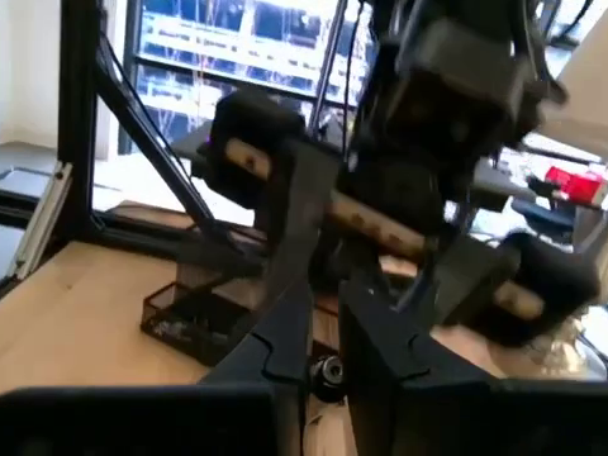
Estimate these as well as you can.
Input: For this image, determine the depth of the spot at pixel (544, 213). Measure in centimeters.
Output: 311.2 centimeters.
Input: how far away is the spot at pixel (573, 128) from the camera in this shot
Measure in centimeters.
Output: 39.2 centimeters.
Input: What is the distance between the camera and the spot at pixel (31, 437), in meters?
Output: 0.034 meters.
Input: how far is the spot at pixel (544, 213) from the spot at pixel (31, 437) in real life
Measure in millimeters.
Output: 3568 millimeters.
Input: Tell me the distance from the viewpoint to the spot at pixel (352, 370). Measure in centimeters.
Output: 8.0 centimeters.
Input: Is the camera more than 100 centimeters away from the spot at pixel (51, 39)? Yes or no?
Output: Yes.
